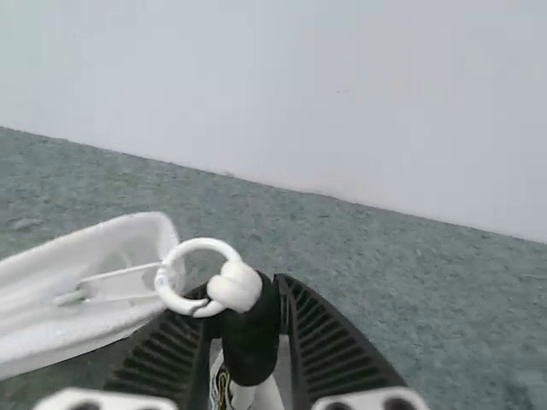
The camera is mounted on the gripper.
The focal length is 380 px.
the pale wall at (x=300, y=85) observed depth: 0.39 m.
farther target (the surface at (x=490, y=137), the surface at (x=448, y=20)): The surface at (x=490, y=137).
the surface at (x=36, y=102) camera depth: 0.42 m.
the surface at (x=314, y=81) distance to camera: 0.39 m.
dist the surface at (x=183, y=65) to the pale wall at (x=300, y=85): 0.12 m.
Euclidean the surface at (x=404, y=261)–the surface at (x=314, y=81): 0.20 m.
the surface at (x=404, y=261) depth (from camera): 0.38 m.
